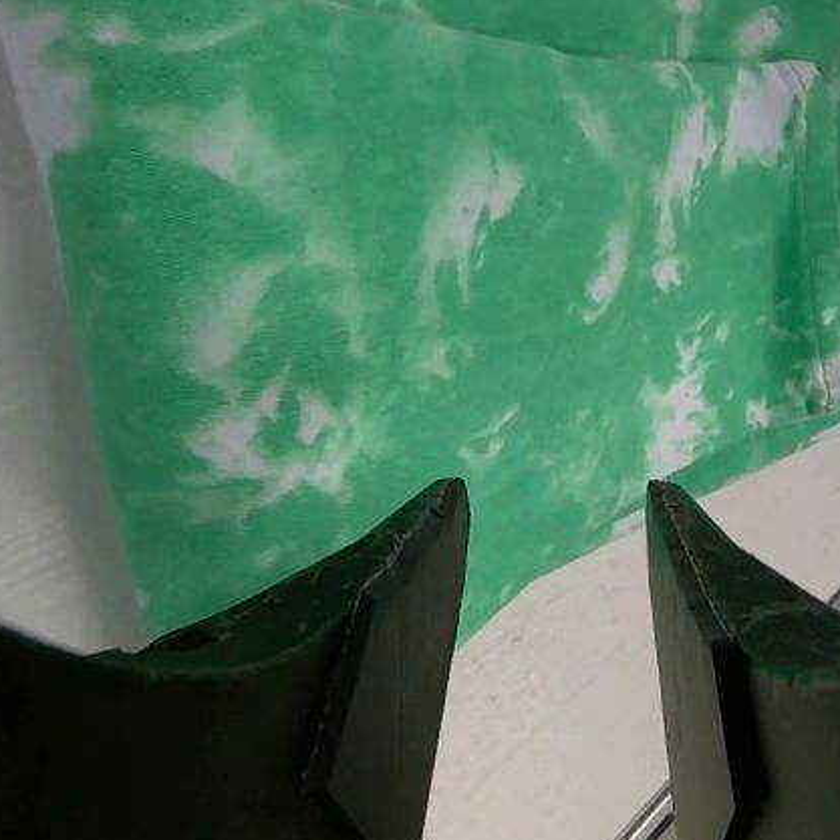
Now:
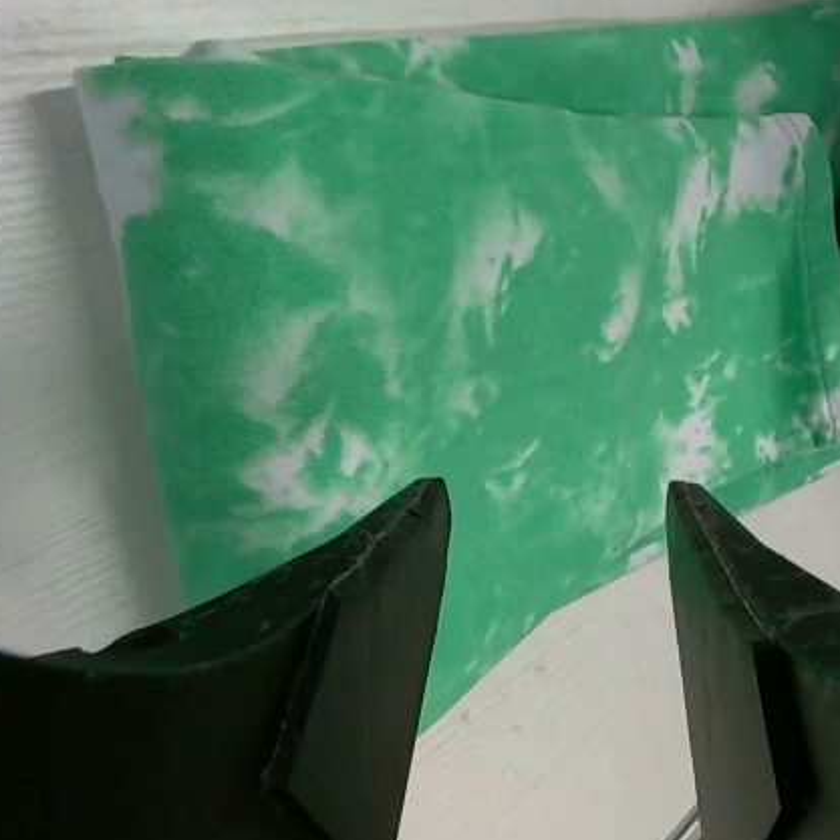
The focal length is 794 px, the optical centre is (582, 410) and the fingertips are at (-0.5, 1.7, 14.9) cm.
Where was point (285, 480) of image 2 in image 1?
[236, 447]
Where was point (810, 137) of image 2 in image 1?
[814, 87]
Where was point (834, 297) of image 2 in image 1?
[833, 258]
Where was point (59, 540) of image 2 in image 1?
out of view
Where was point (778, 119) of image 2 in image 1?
[781, 67]
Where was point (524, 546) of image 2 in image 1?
[500, 516]
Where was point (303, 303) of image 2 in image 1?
[253, 254]
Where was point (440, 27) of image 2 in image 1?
out of view
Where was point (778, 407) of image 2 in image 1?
[771, 373]
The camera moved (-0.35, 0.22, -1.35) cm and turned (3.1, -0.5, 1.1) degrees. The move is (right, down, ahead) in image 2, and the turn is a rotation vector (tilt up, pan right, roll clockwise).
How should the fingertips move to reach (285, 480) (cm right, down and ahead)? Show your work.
In image 1: (236, 447)
Lens distortion: small
Without the rotation = (236, 447) rotated by (-3.1, 0.5, -1.1) degrees = (244, 497)
Parallax in x = 244 − 285 = -41 px
Pixels from centre = 244 − 582 = -338 px
Depth = (focal length × move right − pixels from centre × move ahead) / parallax = (794 × (-0.35) − (-338) × (-1.35)) / (-41) = (-277.9 − 456.3) / (-41) = -734.2 / (-41) = 17.9 cm
Right of the camera = (x − centre x) × depth / focal length = (285 − 582) × 17.9 / 794 = -6.7 cm
Down from the camera = (y − centre y) × depth / focal length = (480 − 410) × 17.9 / 794 = 1.6 cm
Offset = (right, down, depth) − fingertips = (-6.7, 1.6, 17.9) − (-0.5, 1.7, 14.9) = (-6.2, -0.1, 3.0) cm
Between the fingers? no
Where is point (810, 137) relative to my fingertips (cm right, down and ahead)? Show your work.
In image 1: (814, 87)
Lens distortion: small
Without the rotation = (814, 87) rotated by (-3.1, 0.5, -1.1) degrees = (811, 131)
Parallax in y = 131 − 137 = -6 px, too small to triangulate
Depth ≈ 34.3 cm
Right of the camera = (x − centre x) × depth / focal length = (810 − 582) × 34.3 / 794 = 9.8 cm
Down from the camera = (y − centre y) × depth / focal length = (137 − 410) × 34.3 / 794 = -11.8 cm
Offset = (right, down, depth) − fingertips = (9.8, -11.8, 34.3) − (-0.5, 1.7, 14.9) = (10.3, -13.5, 19.4) cm
Between the fingers? no
